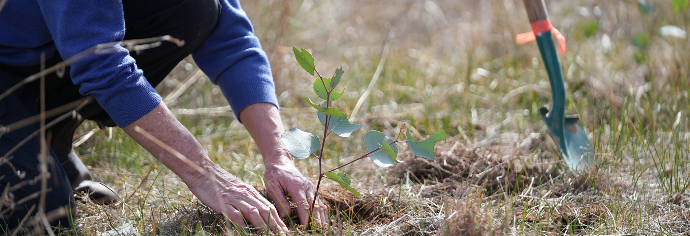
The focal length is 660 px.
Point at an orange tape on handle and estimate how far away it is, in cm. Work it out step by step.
Position in the image: (540, 30)
Endpoints: (515, 36), (564, 36)
Span in pixels = 564 - 515 = 49 px
Actual span ≈ 11.8 cm
Depth = focal length · actual span / span in pixels = 660 · 11.8 / 49 = 158.9 cm
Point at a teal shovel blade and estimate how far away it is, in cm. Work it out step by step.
Position in the image: (557, 114)
Endpoints: (540, 33), (579, 168)
Span in pixels = √((579 - 540)² + (168 - 33)²) = 141 px
Actual span ≈ 33.6 cm
Depth = focal length · actual span / span in pixels = 660 · 33.6 / 141 = 157.3 cm
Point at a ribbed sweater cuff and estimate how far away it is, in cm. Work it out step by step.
Position in the image: (132, 104)
Endpoints: (108, 114), (157, 93)
Span in pixels = √((157 - 108)² + (114 - 93)²) = 53 px
Actual span ≈ 8.9 cm
Depth = focal length · actual span / span in pixels = 660 · 8.9 / 53 = 110.8 cm
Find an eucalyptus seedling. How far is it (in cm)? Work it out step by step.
Position in the image: (346, 128)
Endpoints: (304, 99), (434, 158)
Span in pixels = √((434 - 304)² + (158 - 99)²) = 143 px
Actual span ≈ 24.0 cm
Depth = focal length · actual span / span in pixels = 660 · 24.0 / 143 = 110.8 cm
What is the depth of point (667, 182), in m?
1.29
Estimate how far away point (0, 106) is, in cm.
117.7
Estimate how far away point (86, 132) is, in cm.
167.7
